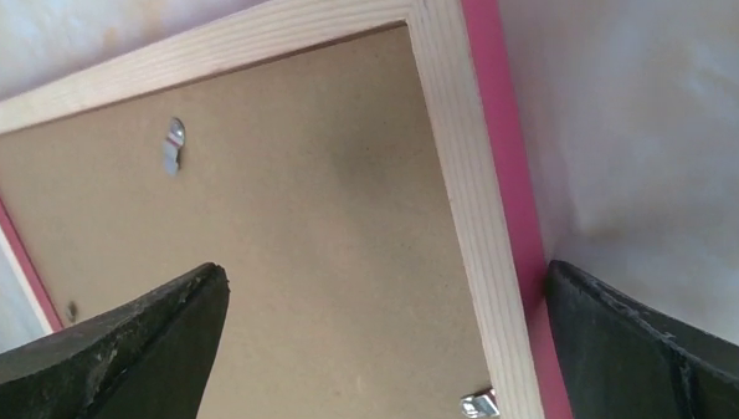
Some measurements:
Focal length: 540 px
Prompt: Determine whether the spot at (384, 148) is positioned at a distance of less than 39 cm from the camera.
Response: yes

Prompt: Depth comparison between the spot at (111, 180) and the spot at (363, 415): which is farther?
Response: the spot at (111, 180)

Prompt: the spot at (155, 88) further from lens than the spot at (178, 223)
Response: no

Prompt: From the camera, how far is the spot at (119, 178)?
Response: 25.5 cm

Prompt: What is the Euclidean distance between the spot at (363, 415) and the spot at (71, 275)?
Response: 22.1 cm

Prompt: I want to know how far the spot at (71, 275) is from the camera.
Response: 33.5 cm

